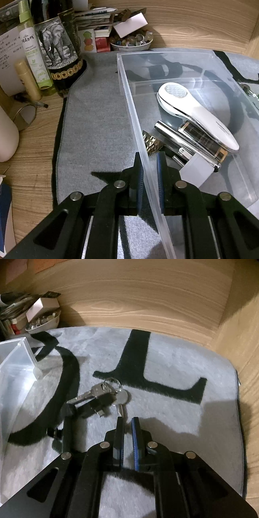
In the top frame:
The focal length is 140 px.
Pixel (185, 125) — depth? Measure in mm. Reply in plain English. The range from the camera to pixel (185, 125) is 190mm.
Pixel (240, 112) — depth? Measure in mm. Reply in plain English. The range from the camera to pixel (240, 112) is 160mm.
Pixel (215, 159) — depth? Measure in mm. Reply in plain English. The range from the camera to pixel (215, 159) is 159mm.
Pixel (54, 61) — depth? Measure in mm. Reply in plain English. The range from the camera to pixel (54, 61) is 190mm.
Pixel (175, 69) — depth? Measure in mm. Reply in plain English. The range from the camera to pixel (175, 69) is 220mm.
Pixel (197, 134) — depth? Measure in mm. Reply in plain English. The range from the camera to pixel (197, 134) is 181mm.
